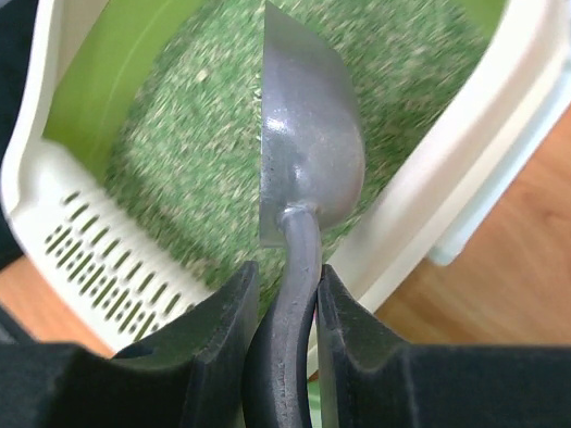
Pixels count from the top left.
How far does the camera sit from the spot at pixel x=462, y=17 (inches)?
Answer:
It's roughly 11.7in from the lens.
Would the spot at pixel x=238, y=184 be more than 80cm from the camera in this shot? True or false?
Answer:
False
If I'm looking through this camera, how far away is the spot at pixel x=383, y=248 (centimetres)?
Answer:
It's about 20.7cm away.
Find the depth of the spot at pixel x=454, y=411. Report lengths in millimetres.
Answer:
Maybe 30mm.
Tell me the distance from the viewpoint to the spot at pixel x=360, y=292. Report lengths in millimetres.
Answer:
Looks like 237mm.
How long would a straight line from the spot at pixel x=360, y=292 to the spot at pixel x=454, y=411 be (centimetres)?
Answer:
Close to 21.2cm.
